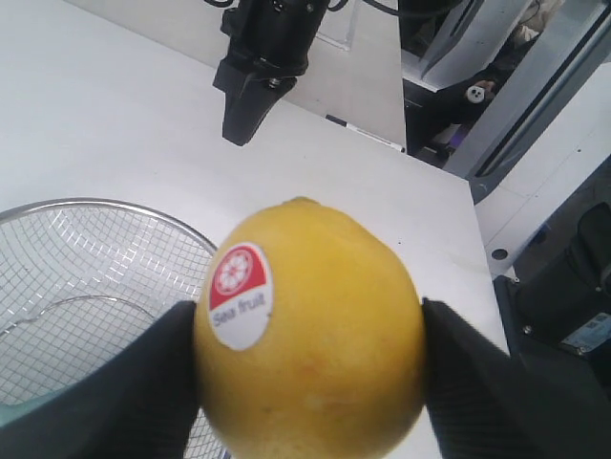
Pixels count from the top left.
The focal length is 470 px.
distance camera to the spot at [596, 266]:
50 cm
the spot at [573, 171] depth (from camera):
84 cm
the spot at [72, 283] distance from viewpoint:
35 cm
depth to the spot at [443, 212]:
67 cm
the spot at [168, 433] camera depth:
9 cm
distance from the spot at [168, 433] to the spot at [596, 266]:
53 cm
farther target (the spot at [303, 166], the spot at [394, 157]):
The spot at [394, 157]
